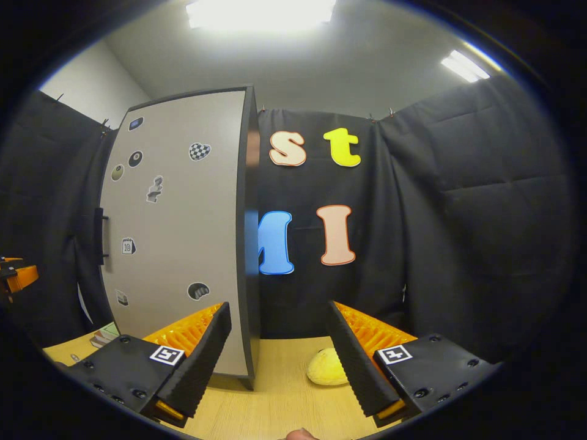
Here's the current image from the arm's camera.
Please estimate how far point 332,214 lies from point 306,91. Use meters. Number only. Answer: 1.048
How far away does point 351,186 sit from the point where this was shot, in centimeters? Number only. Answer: 106.7
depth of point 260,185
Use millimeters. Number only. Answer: 1021
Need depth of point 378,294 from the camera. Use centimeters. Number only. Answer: 93.2
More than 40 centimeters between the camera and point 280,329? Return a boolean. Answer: True
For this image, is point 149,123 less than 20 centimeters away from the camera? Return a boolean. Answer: False
